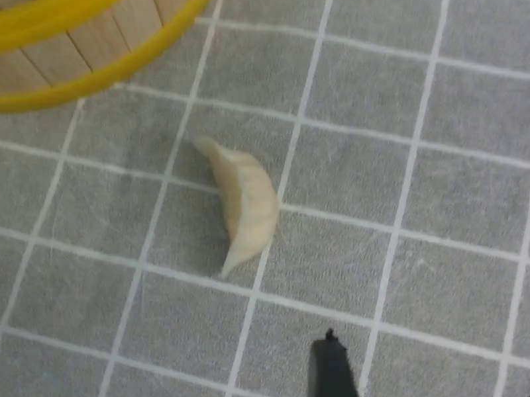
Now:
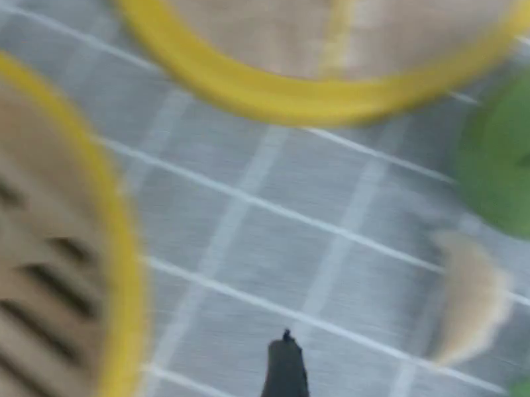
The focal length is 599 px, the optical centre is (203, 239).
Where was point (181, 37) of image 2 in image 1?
out of view
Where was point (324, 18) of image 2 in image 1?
out of view
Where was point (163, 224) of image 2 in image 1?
out of view
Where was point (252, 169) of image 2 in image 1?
out of view
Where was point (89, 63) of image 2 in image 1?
out of view
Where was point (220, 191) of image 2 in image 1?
out of view
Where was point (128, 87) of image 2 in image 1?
out of view
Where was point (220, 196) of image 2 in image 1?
out of view
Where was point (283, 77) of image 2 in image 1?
out of view
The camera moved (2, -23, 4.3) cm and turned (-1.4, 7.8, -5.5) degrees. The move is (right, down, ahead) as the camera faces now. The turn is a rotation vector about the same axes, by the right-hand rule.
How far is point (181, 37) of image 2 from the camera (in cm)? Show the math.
In image 1: out of view, so can't triangulate
Depth by eye ≈ 24.9 cm
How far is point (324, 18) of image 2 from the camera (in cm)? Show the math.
In image 1: out of view, so can't triangulate
Depth by eye ≈ 25.2 cm
